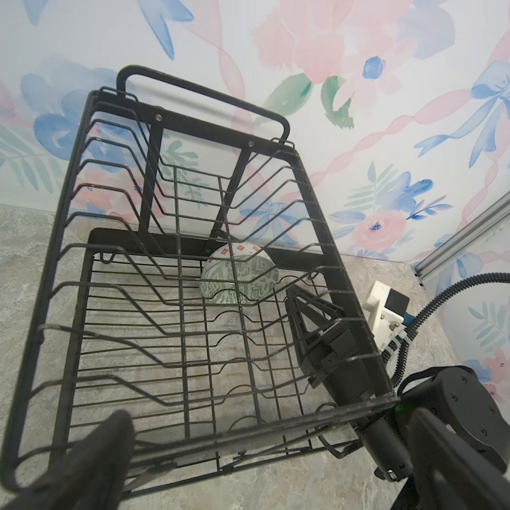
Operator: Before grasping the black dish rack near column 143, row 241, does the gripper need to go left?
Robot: yes
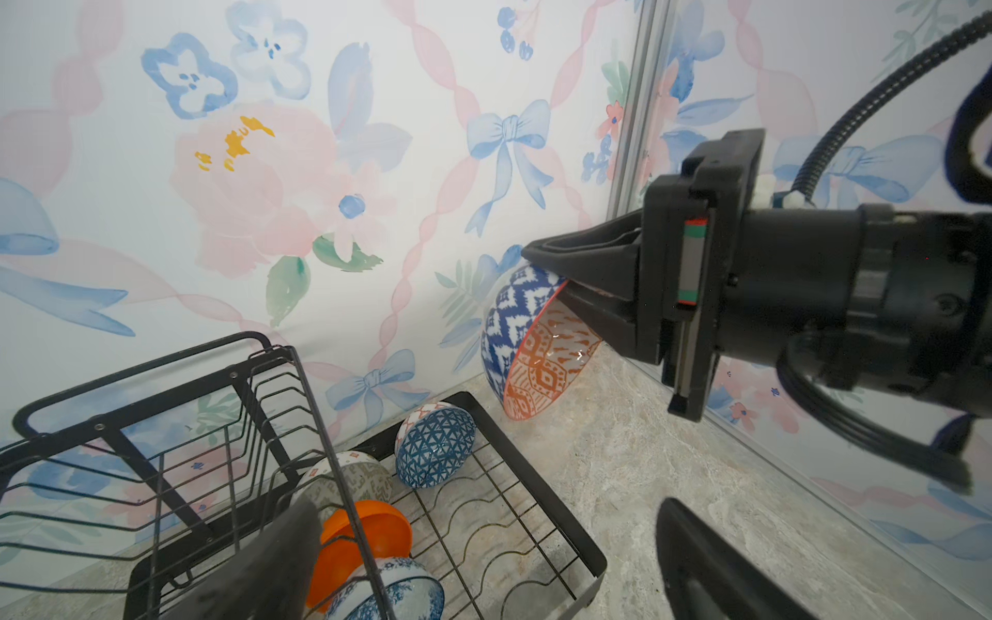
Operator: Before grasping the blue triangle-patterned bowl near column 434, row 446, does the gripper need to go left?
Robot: yes
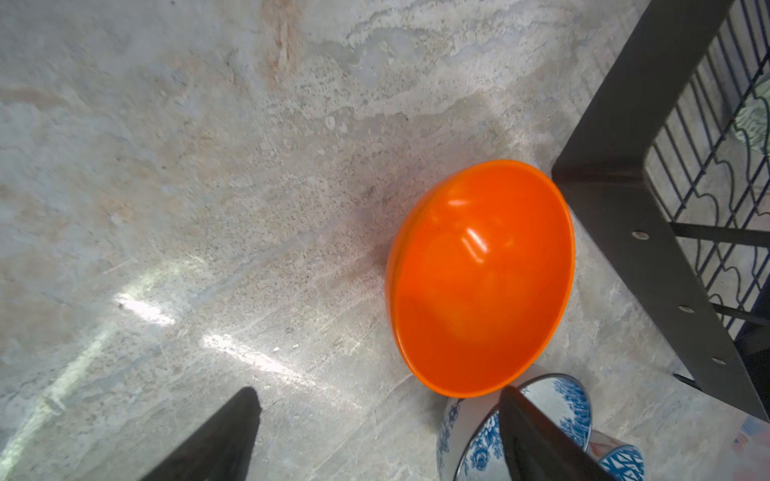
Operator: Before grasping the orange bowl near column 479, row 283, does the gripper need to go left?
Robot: no
